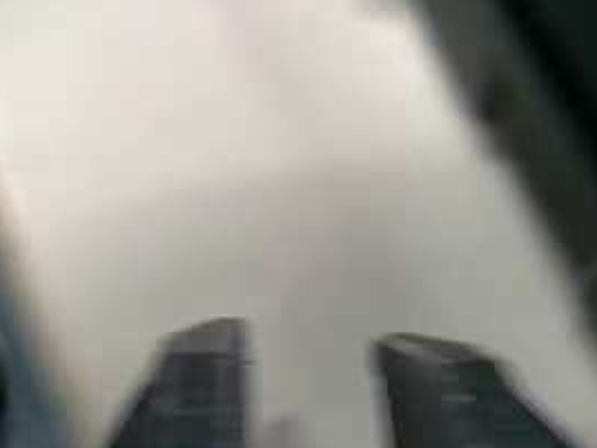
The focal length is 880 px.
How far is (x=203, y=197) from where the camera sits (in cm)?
14.5

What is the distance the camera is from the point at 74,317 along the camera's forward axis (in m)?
0.13

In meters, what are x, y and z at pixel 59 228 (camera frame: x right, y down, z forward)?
(-0.038, 0.001, 0.141)

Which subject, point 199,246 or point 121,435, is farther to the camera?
point 199,246

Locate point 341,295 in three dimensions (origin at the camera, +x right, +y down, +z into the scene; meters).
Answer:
(0.007, 0.011, 0.138)

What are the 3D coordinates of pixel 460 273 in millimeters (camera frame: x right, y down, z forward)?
(25, 8, 140)

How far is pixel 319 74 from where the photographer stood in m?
0.16

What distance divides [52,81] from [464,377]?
0.10 metres

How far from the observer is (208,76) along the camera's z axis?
0.16 metres

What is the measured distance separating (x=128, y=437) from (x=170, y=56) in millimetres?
94

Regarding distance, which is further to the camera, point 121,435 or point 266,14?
point 266,14

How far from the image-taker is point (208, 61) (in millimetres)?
158

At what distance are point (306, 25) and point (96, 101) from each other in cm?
3.9

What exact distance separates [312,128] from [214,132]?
1.6cm

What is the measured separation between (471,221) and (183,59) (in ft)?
0.19

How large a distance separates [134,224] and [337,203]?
3.3 cm

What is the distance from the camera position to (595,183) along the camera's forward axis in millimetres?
143

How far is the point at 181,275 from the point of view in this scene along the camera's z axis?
138 mm

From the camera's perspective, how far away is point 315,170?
0.15 m

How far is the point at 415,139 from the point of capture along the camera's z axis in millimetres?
152
